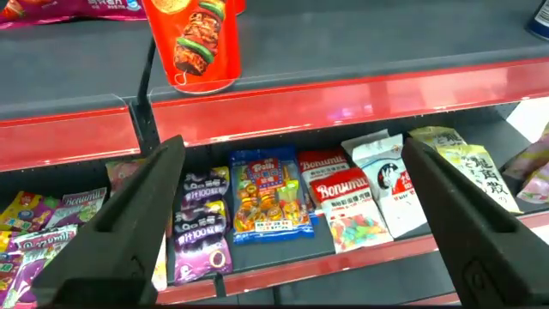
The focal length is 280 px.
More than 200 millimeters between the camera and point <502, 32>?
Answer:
Yes
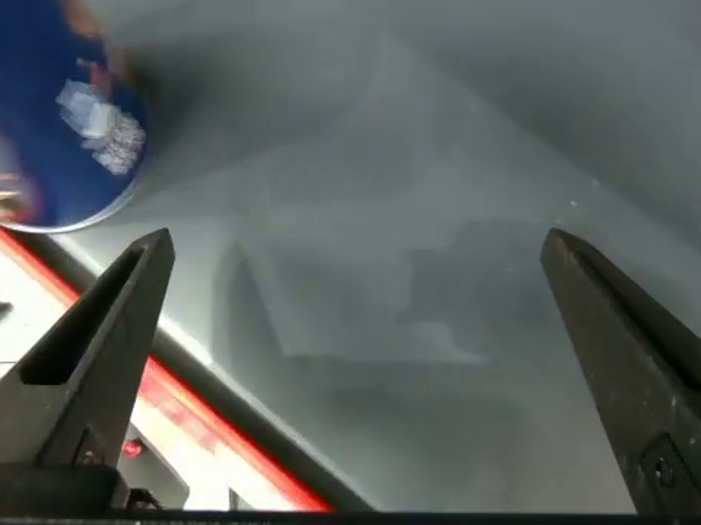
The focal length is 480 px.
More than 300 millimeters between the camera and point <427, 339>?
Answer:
No
